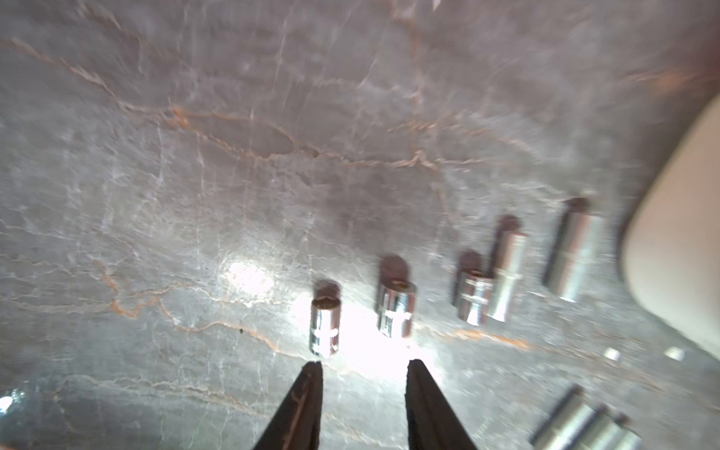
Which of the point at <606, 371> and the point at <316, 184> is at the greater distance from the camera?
the point at <606, 371>
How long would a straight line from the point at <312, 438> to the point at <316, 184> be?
approx. 10.2 centimetres
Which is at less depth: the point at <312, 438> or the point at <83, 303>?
the point at <312, 438>
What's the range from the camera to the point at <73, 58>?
approx. 12.4 centimetres
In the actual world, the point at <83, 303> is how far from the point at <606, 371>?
approx. 32.2 centimetres
